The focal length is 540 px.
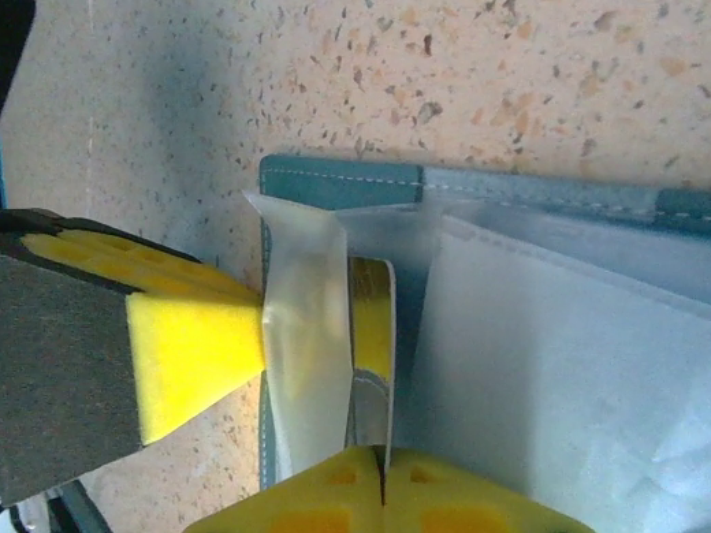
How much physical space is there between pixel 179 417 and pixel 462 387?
0.226 ft

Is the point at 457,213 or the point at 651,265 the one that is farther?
the point at 457,213

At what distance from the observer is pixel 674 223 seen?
67 mm

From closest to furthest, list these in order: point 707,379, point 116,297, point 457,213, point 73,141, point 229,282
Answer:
1. point 707,379
2. point 457,213
3. point 116,297
4. point 229,282
5. point 73,141

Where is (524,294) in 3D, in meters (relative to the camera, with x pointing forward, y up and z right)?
(0.080, -0.004, 0.026)

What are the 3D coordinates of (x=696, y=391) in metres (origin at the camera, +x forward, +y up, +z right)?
(0.062, -0.015, 0.041)

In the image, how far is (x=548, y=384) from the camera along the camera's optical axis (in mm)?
78

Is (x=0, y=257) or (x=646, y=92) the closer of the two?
(x=646, y=92)

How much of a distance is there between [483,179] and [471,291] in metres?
0.019

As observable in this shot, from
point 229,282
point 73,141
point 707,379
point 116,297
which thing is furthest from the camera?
point 73,141

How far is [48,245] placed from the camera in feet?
0.421

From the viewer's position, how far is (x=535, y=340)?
7.9cm

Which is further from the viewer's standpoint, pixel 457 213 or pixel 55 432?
pixel 55 432

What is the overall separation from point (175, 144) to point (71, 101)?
0.146 meters

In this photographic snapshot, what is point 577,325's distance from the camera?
74 millimetres

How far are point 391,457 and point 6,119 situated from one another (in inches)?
20.34

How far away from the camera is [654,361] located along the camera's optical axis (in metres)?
0.066

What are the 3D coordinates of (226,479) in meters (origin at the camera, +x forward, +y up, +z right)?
(0.188, -0.075, -0.045)

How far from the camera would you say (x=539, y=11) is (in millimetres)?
80

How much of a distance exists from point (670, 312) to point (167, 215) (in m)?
0.179

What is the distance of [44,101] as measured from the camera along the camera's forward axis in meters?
0.346

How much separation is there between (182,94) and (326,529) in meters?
0.156

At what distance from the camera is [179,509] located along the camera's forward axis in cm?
23.1
